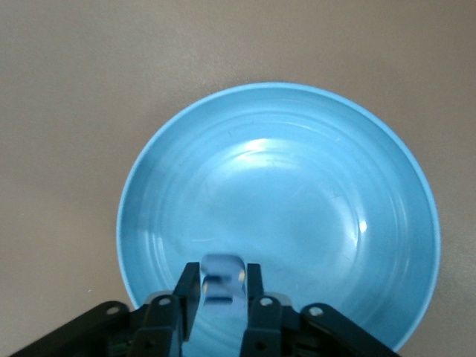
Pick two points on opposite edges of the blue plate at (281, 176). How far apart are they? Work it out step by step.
Physical span ≈ 19.0 cm
Edges: (127, 180), (439, 232)
Span in the image = √((439 - 127)² + (232 - 180)²) = 316 px
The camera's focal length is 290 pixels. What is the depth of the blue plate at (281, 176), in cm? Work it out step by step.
Depth = focal length · physical span / span in the image = 290 · 19.0 / 316 = 17.4 cm
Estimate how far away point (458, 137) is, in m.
0.183
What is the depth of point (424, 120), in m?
0.184
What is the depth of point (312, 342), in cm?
10.4
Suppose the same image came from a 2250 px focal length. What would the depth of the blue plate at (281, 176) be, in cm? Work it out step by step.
Depth = focal length · physical span / span in the image = 2250 · 19.0 / 316 = 135.3 cm
